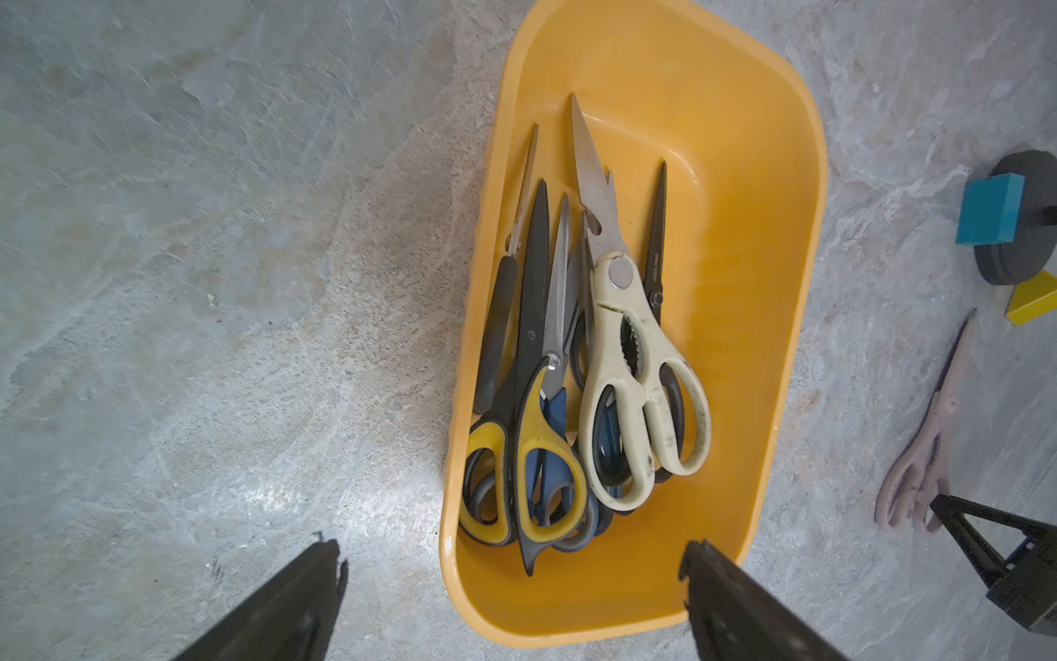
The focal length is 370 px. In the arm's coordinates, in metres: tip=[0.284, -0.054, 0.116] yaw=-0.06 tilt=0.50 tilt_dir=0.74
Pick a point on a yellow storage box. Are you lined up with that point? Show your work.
Yellow storage box: at (800, 171)
Going straight down, the gripper lands at: (443, 428)
Gap right in the image ≈ 0.157 m
Gap up in the image ≈ 0.117 m
Image right, in the arm's axes = (cos(yaw), sin(yaw)) = (cos(-0.06), sin(-0.06)) = (0.998, -0.060)
Image up, in the arm's axes = (-sin(yaw), cos(yaw)) = (0.060, 0.998)
Move = gap right × image right + gap up × image up = 0.157 × (0.998, -0.060) + 0.117 × (0.060, 0.998) = (0.164, 0.107) m
Goal = tip + move = (0.284, -0.054) + (0.164, 0.107) = (0.448, 0.053) m
Length of the move = √(0.164² + 0.107²) = 0.196 m
Lined up (within 0.02 m)? 0.196 ≥ 0.02, so no
